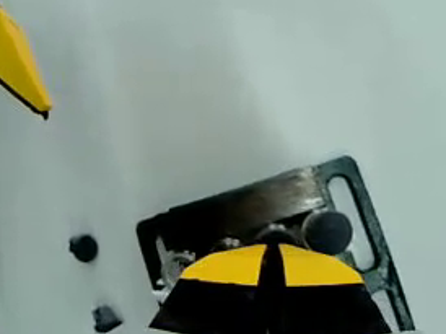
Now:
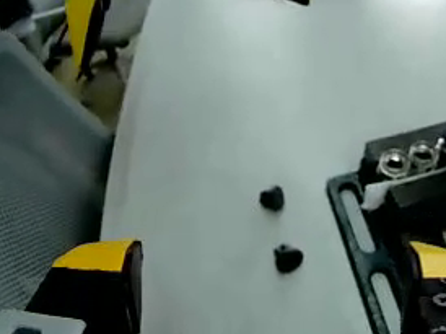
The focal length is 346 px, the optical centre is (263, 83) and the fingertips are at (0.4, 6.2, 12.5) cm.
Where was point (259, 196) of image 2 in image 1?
[69, 245]
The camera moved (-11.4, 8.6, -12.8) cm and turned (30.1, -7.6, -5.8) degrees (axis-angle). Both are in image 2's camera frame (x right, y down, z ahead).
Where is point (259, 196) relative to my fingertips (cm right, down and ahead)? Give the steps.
In image 1: (69, 245)
Lens distortion: too large to triangulate
Estimated depth ≈ 24.6 cm
Right of the camera ≈ -0.3 cm
Down from the camera ≈ 8.3 cm
From the fingertips = (right, down, depth) − fingertips = (-0.3, 8.3, 24.6) − (0.4, 6.2, 12.5) = (-0.7, 2.1, 12.1) cm
Between the fingers? no
